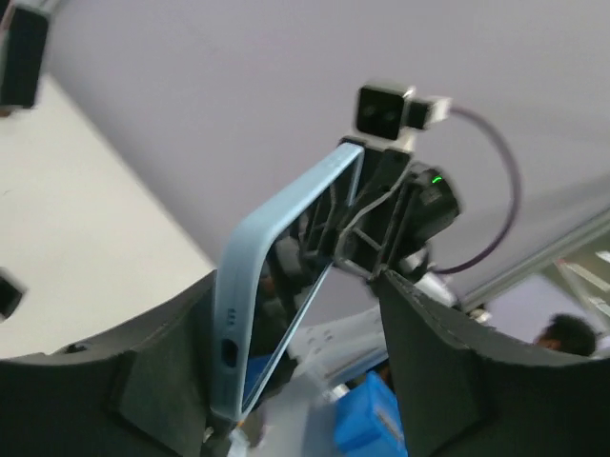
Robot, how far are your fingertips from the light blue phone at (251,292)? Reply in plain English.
The light blue phone at (251,292) lies roughly 5.1 cm from the fingertips.
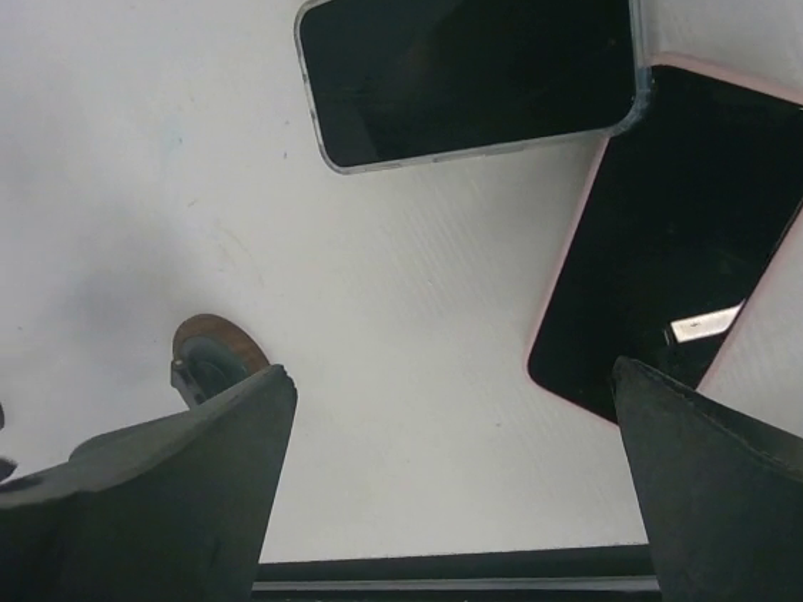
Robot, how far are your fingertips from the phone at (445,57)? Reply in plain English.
The phone at (445,57) lies roughly 13.0 cm from the fingertips.
